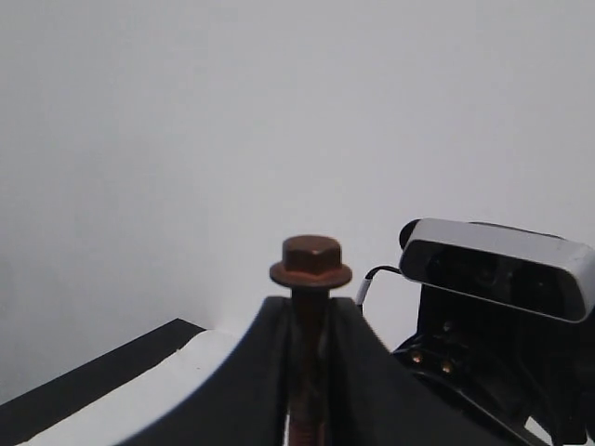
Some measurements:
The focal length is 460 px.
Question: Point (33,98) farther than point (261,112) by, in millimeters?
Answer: 178mm, approximately.

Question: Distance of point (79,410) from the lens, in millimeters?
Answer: Looks like 555mm.

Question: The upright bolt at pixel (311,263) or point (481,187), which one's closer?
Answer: It's the upright bolt at pixel (311,263).

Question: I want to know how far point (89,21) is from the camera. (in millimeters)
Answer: That's 788mm.

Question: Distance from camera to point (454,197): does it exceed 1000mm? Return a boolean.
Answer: false

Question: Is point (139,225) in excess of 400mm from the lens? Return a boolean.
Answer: true

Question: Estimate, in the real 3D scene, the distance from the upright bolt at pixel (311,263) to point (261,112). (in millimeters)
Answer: Straight line: 599mm.

